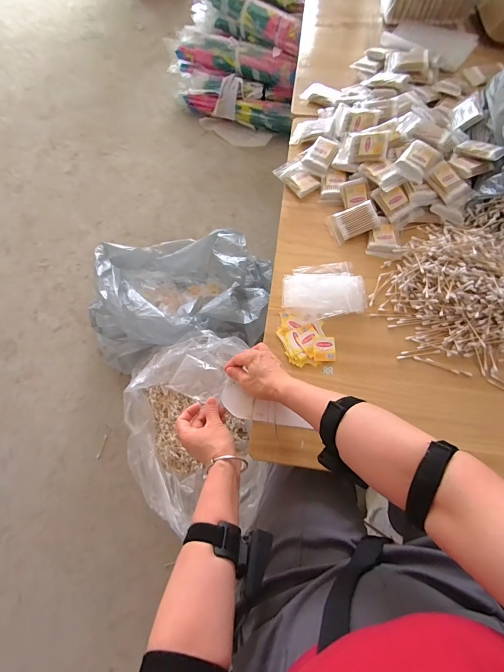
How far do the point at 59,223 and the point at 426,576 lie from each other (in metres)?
1.55

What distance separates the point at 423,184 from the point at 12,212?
1.52 m

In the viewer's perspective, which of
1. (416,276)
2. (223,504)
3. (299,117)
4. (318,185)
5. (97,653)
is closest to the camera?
(223,504)

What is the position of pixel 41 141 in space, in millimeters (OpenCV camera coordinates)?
(-966, -892, 1427)

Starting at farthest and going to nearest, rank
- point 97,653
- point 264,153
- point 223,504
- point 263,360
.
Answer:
point 264,153 → point 97,653 → point 263,360 → point 223,504

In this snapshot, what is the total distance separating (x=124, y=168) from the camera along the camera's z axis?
1358 mm

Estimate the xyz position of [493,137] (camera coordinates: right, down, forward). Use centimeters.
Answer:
(43.1, -35.3, 55.6)

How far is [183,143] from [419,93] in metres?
0.99

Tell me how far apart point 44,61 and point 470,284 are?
2.33 meters

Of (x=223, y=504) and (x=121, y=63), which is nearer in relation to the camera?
(x=223, y=504)

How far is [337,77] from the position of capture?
110.3 centimetres

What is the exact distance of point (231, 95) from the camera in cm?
125.8

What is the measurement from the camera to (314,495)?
1.582 ft

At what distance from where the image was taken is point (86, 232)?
4.150 ft

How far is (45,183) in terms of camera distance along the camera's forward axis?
1348 mm

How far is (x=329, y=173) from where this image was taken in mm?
619

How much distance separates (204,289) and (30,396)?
684 mm

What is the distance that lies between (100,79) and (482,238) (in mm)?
1908

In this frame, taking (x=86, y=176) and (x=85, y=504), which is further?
(x=86, y=176)

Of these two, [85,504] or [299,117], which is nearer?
[299,117]

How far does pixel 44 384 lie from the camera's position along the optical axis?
1062 millimetres

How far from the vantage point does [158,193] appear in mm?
1270

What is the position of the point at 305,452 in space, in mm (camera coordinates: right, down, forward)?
(81, 176, 470)
